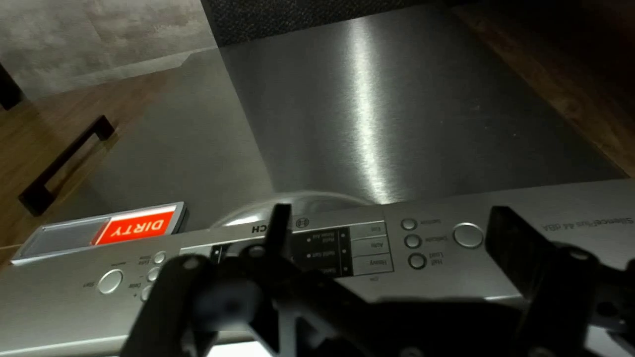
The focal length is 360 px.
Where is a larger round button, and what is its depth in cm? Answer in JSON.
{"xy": [468, 235], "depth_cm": 27.5}
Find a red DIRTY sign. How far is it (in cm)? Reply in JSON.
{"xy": [133, 227], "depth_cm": 37.4}
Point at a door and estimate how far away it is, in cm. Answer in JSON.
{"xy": [318, 118], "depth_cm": 48.9}
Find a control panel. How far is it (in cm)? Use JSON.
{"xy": [431, 281], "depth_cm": 25.4}
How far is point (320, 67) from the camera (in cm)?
63.8
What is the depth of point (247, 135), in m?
0.492
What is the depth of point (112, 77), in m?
1.014
